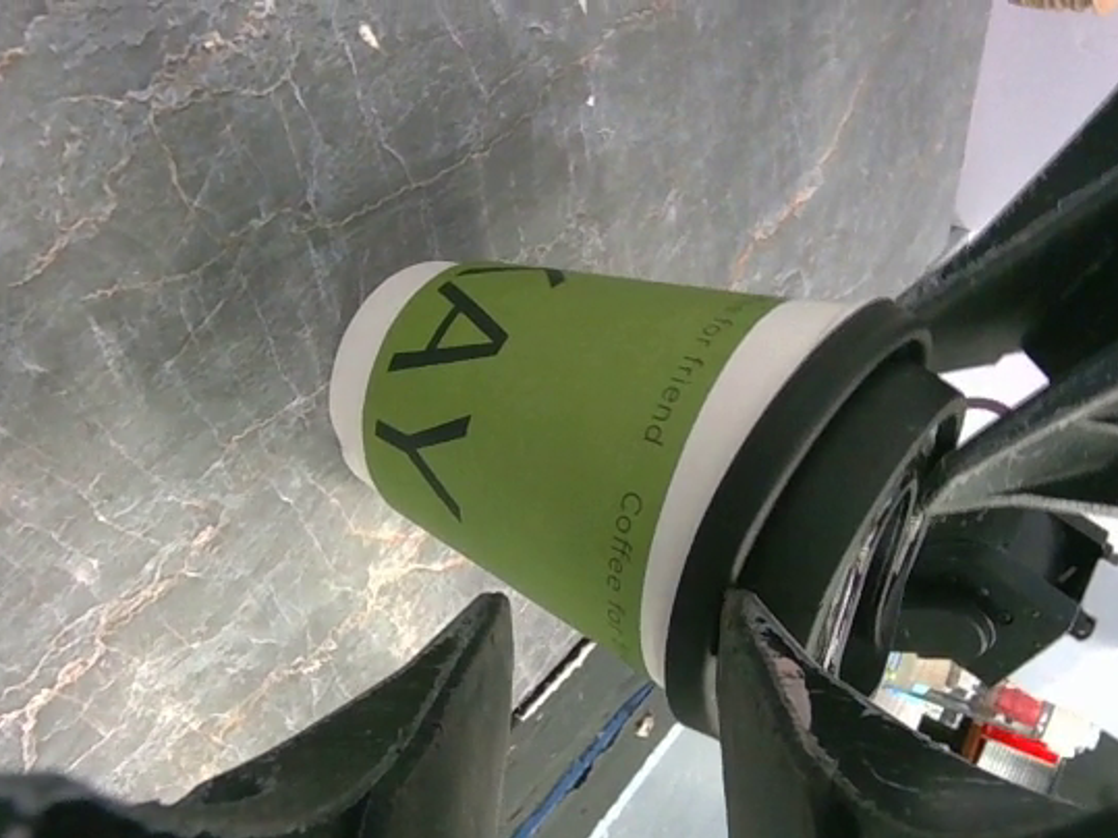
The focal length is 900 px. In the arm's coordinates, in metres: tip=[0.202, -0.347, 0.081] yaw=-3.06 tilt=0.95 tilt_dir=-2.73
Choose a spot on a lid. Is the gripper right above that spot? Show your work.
Lid: at (805, 500)
Going straight down, the gripper lands at: (296, 453)
Gap right in the picture ≈ 0.025 m
Gap up in the picture ≈ 0.017 m (measured in the arm's xy plane; from this camera angle, the point appears below the landing spot)
Picture right, in the arm's axes = (cos(yaw), sin(yaw)) = (cos(-3.06), sin(-3.06)) = (-0.997, -0.082)
Picture up, in the arm's axes = (-sin(yaw), cos(yaw)) = (0.082, -0.997)
Move = gap right × picture right + gap up × picture up = 0.025 × (-0.997, -0.082) + 0.017 × (0.082, -0.997) = (-0.024, -0.019) m
New position = tip + move = (0.202, -0.347) + (-0.024, -0.019) = (0.178, -0.366) m
Distance to move = √((-0.024)² + (-0.019)²) = 0.031 m
Lined up (within 0.02 m)? 0.031 ≥ 0.02, so no
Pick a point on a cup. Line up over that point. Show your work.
Cup: at (554, 436)
Going straight down, the gripper lands at: (296, 453)
Gap right in the picture ≈ 0.016 m
Gap up in the picture ≈ 0.017 m
Picture right, in the arm's axes = (cos(yaw), sin(yaw)) = (cos(-3.06), sin(-3.06)) = (-0.997, -0.082)
Picture up, in the arm's axes = (-sin(yaw), cos(yaw)) = (0.082, -0.997)
Move = gap right × picture right + gap up × picture up = 0.016 × (-0.997, -0.082) + 0.017 × (0.082, -0.997) = (-0.015, -0.018) m
New position = tip + move = (0.202, -0.347) + (-0.015, -0.018) = (0.187, -0.365) m
Distance to move = √((-0.015)² + (-0.018)²) = 0.023 m
Lined up to begin with (within 0.02 m)? 0.023 ≥ 0.02, so no
